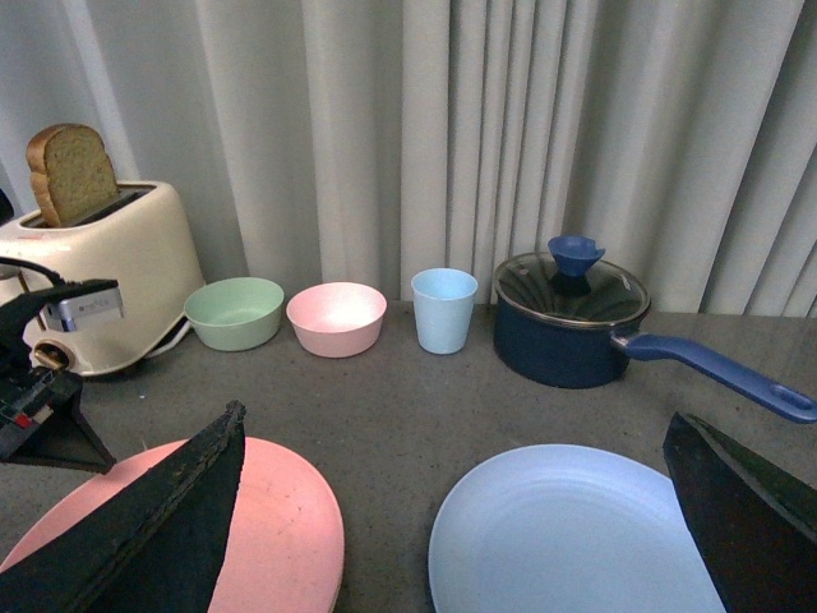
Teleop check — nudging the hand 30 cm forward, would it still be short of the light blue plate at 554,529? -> No
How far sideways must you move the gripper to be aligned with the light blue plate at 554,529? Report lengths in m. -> 0.103 m right
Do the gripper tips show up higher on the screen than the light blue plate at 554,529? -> Yes
